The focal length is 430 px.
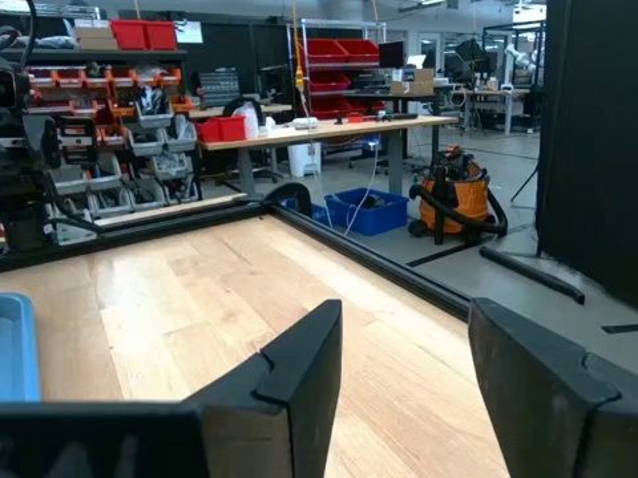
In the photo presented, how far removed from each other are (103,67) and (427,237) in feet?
6.393

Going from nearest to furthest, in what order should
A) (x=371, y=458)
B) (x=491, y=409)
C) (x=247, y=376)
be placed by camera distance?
1. (x=247, y=376)
2. (x=491, y=409)
3. (x=371, y=458)

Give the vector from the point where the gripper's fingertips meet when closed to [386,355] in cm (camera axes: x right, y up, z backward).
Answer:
(3.9, -8.4, -27.0)

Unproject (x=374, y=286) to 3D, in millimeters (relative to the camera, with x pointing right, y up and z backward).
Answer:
(66, -55, -500)

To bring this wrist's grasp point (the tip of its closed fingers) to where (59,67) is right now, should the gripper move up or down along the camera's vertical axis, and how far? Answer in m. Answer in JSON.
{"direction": "up", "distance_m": 0.770}

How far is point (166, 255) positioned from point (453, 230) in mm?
2209

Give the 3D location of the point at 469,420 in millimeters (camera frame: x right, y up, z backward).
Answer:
(109, -131, -297)

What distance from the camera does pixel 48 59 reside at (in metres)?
1.954

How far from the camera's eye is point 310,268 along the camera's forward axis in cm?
56.1

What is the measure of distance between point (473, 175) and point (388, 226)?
0.654 metres

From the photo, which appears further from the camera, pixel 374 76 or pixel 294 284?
pixel 374 76

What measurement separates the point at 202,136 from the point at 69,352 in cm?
183.5

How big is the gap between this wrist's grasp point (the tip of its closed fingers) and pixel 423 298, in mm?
371

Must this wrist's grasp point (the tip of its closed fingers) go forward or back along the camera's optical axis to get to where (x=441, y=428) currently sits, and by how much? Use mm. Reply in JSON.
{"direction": "forward", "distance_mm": 186}

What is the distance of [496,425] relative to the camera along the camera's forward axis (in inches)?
3.37

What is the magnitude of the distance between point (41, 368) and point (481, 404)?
0.377 meters

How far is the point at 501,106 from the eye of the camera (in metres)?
4.692

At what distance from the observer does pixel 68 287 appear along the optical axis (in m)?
0.556

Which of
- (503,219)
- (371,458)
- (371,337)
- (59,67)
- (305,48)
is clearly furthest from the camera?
(305,48)

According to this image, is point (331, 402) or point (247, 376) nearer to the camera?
point (247, 376)

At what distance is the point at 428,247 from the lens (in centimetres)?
253.2

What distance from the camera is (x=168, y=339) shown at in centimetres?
43.1

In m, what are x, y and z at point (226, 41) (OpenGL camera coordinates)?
(-0.763, 1.652, -3.680)

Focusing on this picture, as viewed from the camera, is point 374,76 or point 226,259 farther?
point 374,76

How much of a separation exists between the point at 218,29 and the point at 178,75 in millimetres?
1781

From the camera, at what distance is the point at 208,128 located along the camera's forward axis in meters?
2.112

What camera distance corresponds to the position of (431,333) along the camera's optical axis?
1.317 ft
